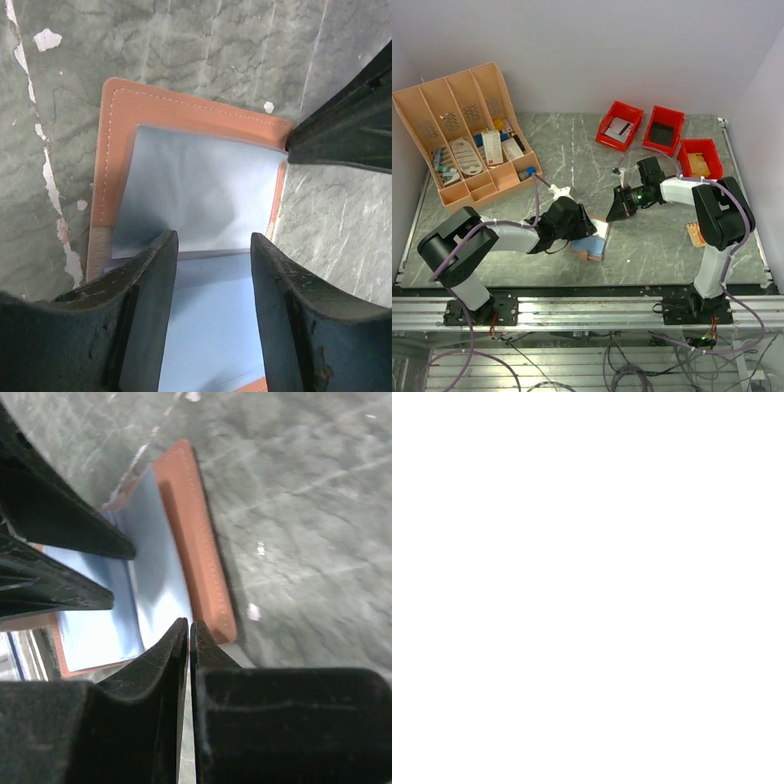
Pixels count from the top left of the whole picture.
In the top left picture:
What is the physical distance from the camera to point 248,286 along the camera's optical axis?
18.2 cm

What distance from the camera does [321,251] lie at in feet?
0.762

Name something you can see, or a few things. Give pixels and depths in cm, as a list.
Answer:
- card holder (196, 184): 15.4 cm

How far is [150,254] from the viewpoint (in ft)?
0.362

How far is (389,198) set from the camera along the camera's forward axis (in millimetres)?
281

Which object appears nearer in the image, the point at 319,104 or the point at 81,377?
the point at 81,377

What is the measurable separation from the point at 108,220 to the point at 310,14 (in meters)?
0.163

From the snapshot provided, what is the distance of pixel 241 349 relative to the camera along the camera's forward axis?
19.1 cm

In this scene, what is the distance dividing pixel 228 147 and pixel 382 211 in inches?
7.74

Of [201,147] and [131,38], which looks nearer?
[131,38]

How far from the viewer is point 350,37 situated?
0.208 m

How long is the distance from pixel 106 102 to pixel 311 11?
0.449 ft

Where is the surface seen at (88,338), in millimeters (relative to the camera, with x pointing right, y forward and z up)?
(-17, 53, -23)

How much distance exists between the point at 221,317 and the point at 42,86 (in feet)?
0.459

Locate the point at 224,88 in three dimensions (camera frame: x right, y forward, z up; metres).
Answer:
(0.014, 0.158, 0.053)

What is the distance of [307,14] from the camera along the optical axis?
0.594 feet

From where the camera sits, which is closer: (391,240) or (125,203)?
(125,203)

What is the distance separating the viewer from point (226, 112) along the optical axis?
0.159 metres
